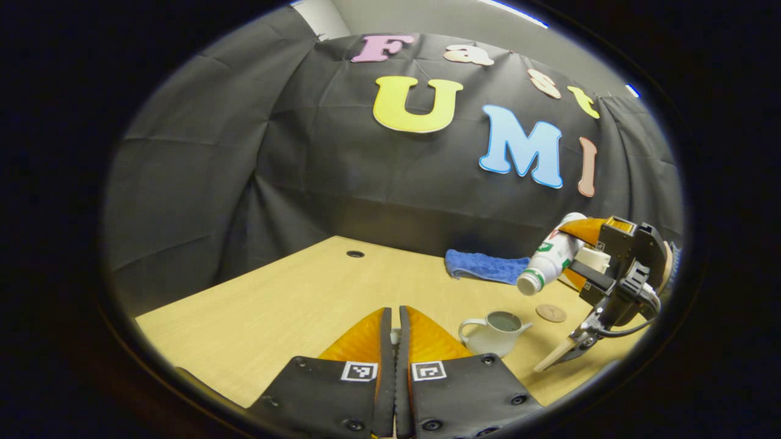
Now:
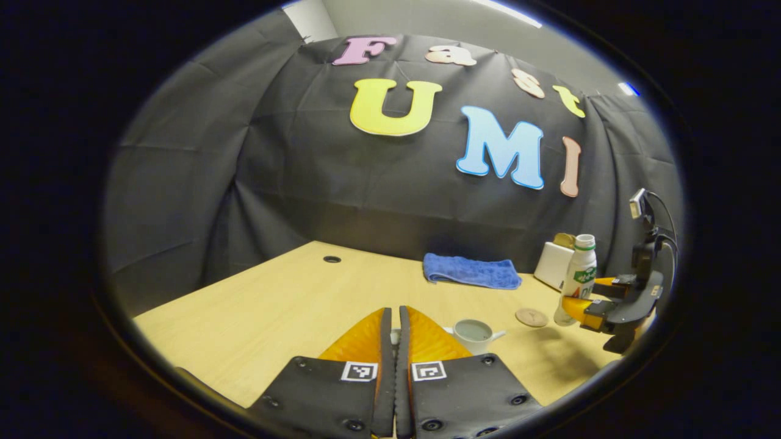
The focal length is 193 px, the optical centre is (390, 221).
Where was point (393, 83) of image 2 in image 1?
[415, 81]
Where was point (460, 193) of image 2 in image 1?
[483, 190]
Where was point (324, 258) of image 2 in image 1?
[347, 253]
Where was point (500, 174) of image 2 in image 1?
[521, 173]
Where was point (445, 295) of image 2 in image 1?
[468, 290]
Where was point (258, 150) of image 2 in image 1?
[278, 145]
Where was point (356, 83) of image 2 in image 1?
[377, 80]
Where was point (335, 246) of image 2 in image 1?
[358, 241]
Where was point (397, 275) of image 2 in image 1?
[420, 270]
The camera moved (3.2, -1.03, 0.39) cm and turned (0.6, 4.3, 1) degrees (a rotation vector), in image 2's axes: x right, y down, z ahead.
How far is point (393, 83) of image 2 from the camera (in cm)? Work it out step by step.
Match in image 1: (415, 81)
Lens distortion: too large to triangulate
Depth by eye ≈ 63.5 cm
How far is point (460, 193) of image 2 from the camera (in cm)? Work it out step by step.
Match in image 1: (483, 190)
Lens distortion: too large to triangulate
Depth by eye ≈ 65.0 cm
